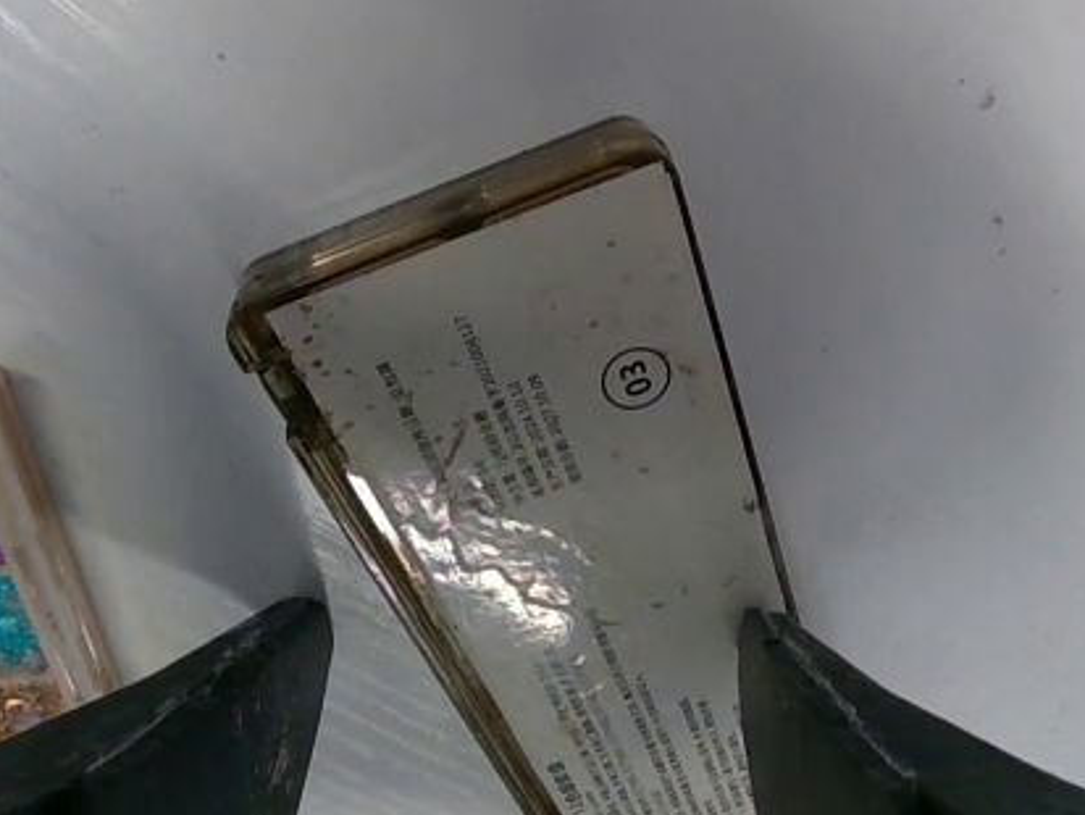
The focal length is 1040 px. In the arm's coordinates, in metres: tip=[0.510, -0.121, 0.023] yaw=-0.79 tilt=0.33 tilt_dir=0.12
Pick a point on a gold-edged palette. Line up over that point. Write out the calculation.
Gold-edged palette: pixel (524, 487)
Going straight down, the gripper lands at: (523, 624)
Offset right in the image: about 0.000 m
Offset up in the image: about 0.027 m
Image right, in the arm's axes = (cos(yaw), sin(yaw)) = (cos(-0.79), sin(-0.79)) = (0.704, -0.710)
Image up, in the arm's axes = (-sin(yaw), cos(yaw)) = (0.710, 0.704)
Move = offset right * image right + offset up * image up = 0.000 * (0.704, -0.710) + 0.027 * (0.710, 0.704) = (0.019, 0.019) m
New position = tip + move = (0.510, -0.121) + (0.019, 0.019) = (0.529, -0.102) m
Distance to move = sqrt(0.019^2 + 0.019^2) = 0.027 m
Already lined up (within 0.02 m)? 0.027 >= 0.02, so no
